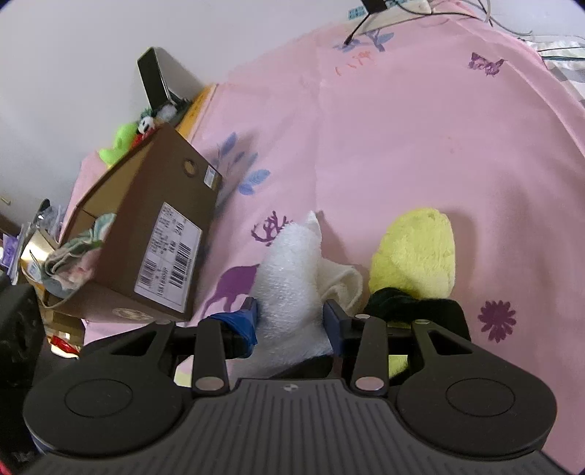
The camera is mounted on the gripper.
distance between the surface at 411,270 and the surface at 153,53 (millimetres):
688
the surface at 282,7 distance to camera (millimetres):
413
depth of the surface at 148,292 (millimetres):
212
the surface at 293,113 observed depth (millimetres):
325
depth reading for the surface at 328,48 (millimetres):
382
range the surface at 282,7 to the surface at 249,395 (millimetres):
629
